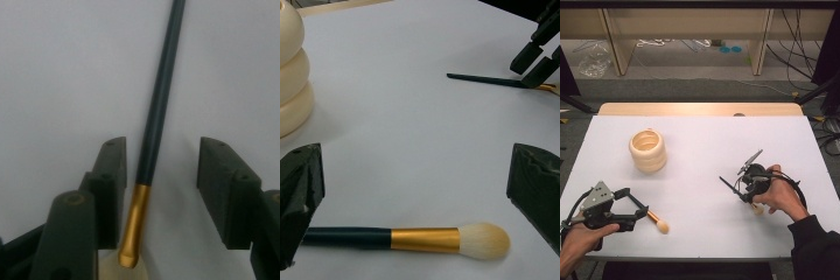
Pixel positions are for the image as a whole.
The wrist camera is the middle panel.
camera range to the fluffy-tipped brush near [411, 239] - 165 millimeters
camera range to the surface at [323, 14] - 430 millimeters
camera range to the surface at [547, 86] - 358 millimeters
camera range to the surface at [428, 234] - 169 millimeters
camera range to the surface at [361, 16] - 447 millimeters
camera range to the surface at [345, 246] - 163 millimeters
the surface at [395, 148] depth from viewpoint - 235 millimeters
